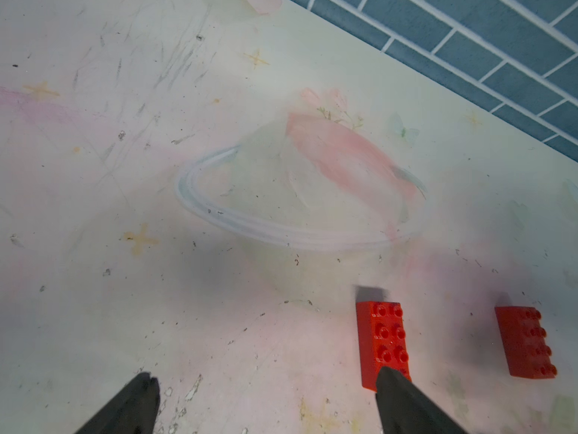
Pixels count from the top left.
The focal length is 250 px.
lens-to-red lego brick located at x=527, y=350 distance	9.6 inches
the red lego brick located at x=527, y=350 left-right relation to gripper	Right
